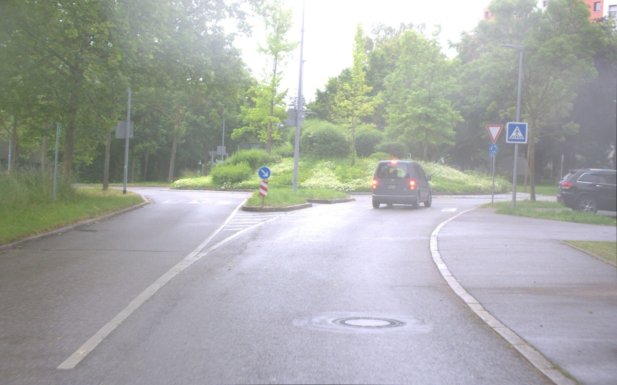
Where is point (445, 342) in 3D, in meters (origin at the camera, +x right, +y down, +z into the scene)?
(1.27, 1.40, 10.07)

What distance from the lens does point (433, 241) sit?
25210 mm

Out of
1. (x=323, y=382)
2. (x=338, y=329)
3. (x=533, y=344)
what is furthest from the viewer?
(x=338, y=329)

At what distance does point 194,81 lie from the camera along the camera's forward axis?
3950 cm

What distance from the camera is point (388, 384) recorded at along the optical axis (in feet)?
26.5

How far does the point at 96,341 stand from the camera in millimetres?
9893

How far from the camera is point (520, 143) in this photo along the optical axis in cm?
3978

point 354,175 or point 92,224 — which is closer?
point 92,224

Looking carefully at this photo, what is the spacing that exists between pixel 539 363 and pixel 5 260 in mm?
11055

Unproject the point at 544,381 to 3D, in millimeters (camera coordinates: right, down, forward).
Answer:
(1764, 1425, 8159)

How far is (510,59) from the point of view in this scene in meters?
47.5

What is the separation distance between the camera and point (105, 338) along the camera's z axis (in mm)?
10159

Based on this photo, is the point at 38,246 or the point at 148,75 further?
the point at 148,75

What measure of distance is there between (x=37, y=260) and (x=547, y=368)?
11380mm

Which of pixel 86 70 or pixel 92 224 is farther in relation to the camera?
pixel 86 70

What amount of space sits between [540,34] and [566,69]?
404 centimetres

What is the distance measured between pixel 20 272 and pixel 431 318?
23.0ft

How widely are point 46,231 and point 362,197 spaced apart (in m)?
26.3

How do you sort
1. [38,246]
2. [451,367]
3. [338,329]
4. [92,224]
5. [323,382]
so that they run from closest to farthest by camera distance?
1. [323,382]
2. [451,367]
3. [338,329]
4. [38,246]
5. [92,224]

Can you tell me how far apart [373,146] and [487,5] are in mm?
27620

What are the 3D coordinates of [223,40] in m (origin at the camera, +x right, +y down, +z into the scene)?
(-2.70, -4.79, 35.78)

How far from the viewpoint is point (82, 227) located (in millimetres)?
26437

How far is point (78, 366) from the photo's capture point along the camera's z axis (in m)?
8.65
